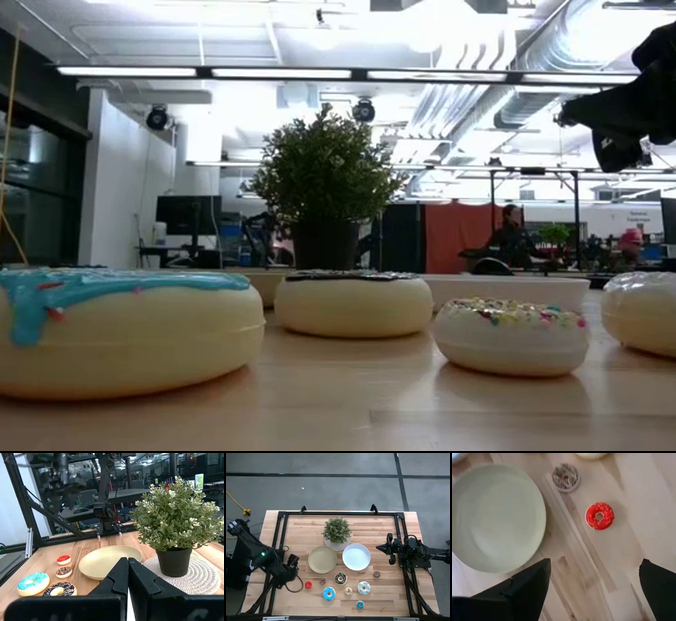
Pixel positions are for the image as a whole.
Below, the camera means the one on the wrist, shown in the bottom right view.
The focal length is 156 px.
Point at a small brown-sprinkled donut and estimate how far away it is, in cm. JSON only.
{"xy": [565, 476], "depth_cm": 29.1}
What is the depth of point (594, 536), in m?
0.29
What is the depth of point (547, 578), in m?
0.10
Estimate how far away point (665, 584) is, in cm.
7.8
